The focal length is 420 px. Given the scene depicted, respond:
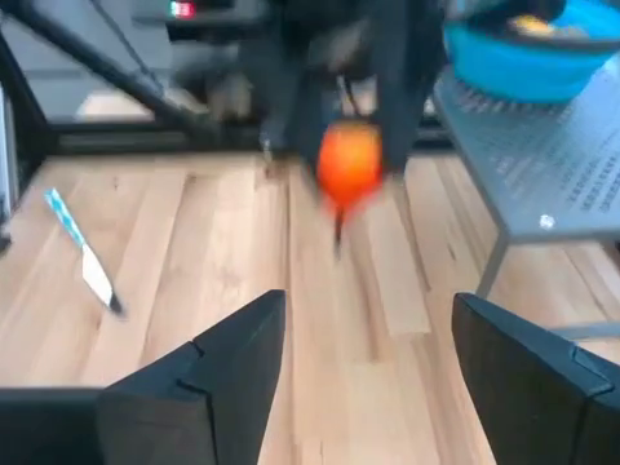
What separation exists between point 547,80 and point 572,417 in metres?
0.388

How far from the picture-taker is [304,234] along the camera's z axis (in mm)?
493

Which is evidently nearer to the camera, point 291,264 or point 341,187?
point 341,187

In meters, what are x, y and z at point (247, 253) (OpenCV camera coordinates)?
(-0.069, 0.024, 0.473)

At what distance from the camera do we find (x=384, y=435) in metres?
0.333

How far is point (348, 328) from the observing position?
403 millimetres

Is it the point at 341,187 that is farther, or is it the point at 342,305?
the point at 342,305

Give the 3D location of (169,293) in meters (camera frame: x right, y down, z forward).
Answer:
(-0.142, 0.063, 0.436)

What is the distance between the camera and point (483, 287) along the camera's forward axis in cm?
33.4

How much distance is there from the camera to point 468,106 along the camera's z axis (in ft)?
1.300

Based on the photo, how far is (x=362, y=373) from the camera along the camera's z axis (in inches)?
14.57

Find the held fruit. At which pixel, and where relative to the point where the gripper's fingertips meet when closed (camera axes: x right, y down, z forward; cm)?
(348, 160), offset (-0.2, -4.8, 5.8)

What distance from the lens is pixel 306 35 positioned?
0.682ft

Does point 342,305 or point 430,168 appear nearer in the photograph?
point 342,305

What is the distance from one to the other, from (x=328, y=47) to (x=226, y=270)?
0.301 meters

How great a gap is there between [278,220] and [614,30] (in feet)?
1.318

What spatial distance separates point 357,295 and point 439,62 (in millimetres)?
278

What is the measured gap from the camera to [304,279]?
1.464 ft
